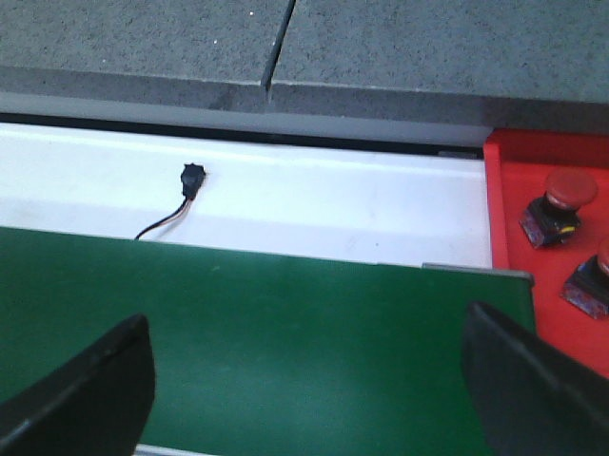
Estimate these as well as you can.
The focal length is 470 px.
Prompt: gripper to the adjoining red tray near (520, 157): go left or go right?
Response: right

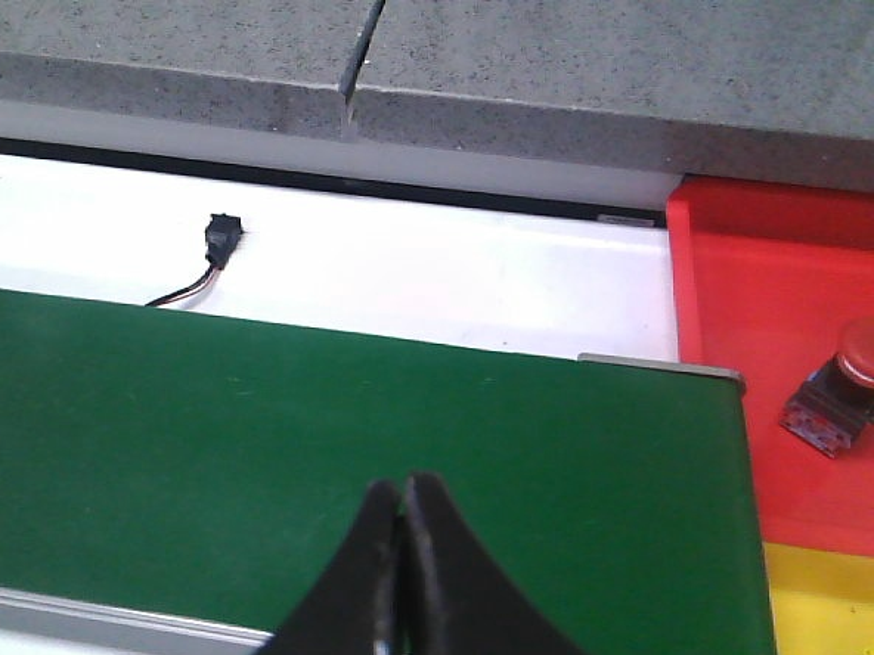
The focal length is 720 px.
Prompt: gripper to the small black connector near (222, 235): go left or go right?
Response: left

